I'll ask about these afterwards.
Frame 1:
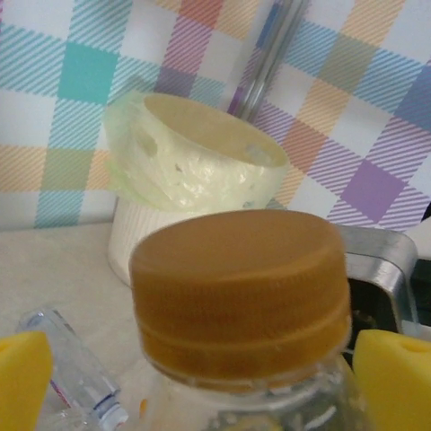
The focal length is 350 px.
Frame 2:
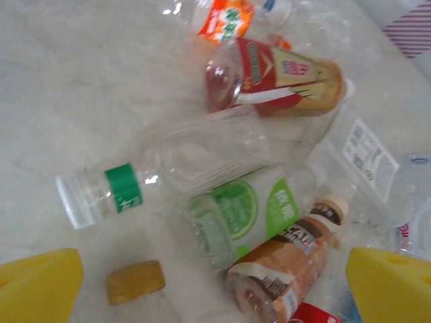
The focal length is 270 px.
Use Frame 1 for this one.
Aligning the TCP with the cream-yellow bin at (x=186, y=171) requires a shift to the left.
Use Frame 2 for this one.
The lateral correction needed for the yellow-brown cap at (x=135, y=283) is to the left.
